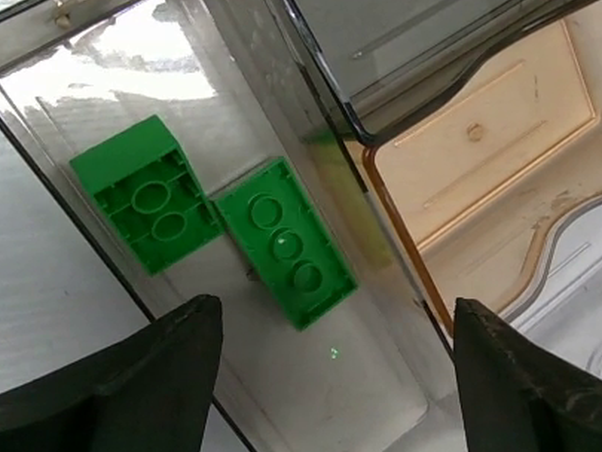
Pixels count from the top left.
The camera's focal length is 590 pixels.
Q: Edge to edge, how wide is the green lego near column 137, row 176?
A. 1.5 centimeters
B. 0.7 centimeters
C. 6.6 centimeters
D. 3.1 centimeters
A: D.
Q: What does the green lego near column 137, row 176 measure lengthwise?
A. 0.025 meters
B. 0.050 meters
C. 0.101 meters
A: B.
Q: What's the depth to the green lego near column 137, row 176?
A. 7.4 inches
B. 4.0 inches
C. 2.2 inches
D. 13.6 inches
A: A.
